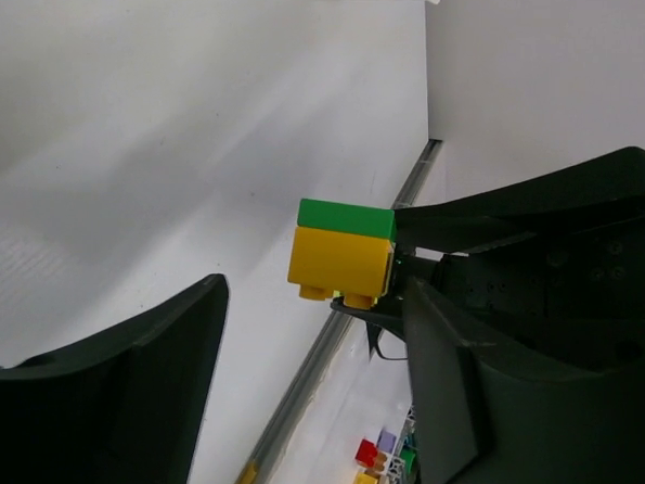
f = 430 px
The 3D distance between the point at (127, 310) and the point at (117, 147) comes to 0.084 m.
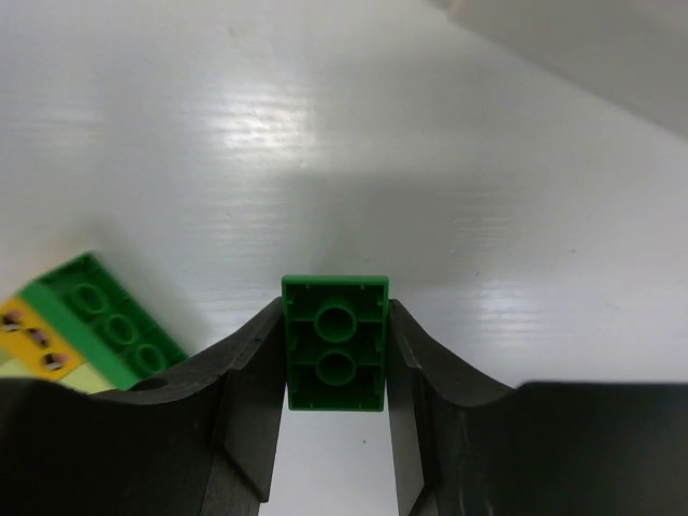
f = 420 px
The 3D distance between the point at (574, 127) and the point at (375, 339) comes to 0.105 m.
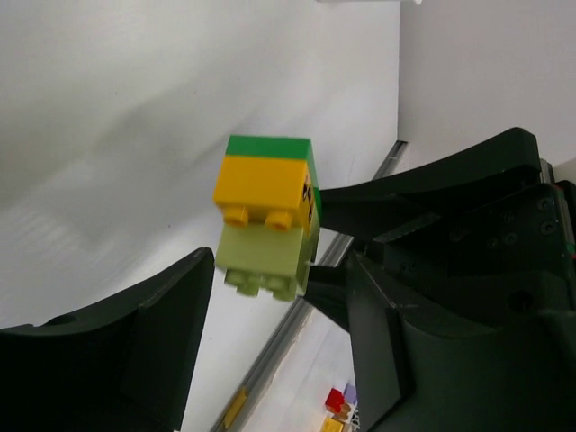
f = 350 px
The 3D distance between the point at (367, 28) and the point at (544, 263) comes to 0.419 m.
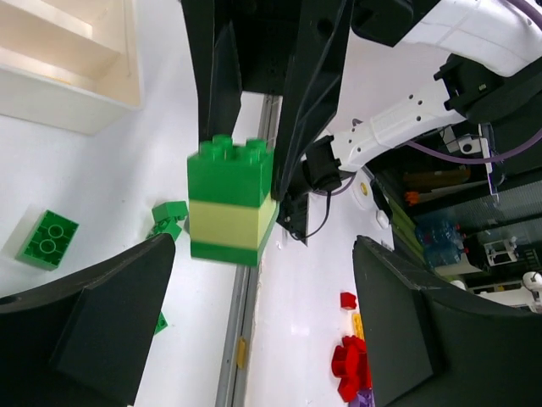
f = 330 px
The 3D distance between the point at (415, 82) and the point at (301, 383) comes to 0.695 m.
